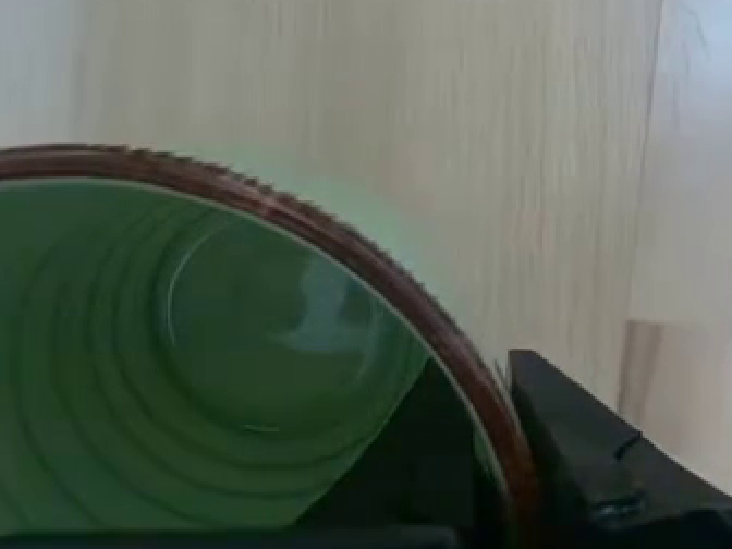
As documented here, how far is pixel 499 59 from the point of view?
0.163 meters

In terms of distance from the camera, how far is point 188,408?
0.505 feet

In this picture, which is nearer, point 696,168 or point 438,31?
point 438,31

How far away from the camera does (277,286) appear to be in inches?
6.23

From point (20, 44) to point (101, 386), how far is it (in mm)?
98

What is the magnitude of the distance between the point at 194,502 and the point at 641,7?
0.142 meters

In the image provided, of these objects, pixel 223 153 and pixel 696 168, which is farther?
pixel 696 168

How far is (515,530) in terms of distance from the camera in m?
0.077

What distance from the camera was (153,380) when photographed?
5.95 inches

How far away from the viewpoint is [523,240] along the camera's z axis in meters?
0.171

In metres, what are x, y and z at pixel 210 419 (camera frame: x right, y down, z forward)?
(-0.033, 0.031, 0.155)

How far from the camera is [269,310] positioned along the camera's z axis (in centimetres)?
15.9

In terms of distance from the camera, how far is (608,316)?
17.2 centimetres

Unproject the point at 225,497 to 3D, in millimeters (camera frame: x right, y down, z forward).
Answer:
(-27, 44, 142)

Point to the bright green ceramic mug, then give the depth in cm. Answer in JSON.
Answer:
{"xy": [75, 406], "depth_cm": 13.5}

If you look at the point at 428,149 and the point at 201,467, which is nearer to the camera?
the point at 201,467

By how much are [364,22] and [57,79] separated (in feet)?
0.264

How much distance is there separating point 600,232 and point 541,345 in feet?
0.104
